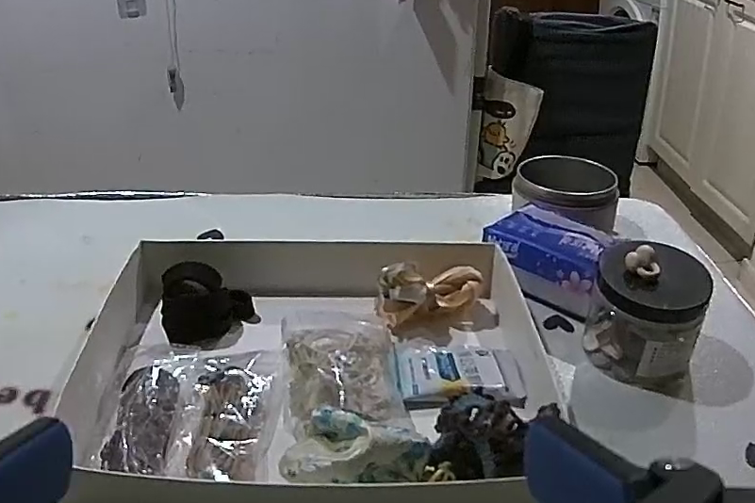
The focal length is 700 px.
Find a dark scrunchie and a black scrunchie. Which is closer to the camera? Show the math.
Dark scrunchie: at (479, 425), depth ≈ 40.3 cm
Black scrunchie: at (201, 300), depth ≈ 56.9 cm
Comparison: 40.3 < 56.9
Closer: dark scrunchie
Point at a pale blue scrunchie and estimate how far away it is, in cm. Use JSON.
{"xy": [347, 444], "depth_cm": 41.7}
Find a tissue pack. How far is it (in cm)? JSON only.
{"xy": [549, 251], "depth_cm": 59.3}
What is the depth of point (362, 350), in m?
0.516
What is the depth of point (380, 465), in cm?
40.2
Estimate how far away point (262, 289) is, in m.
0.635
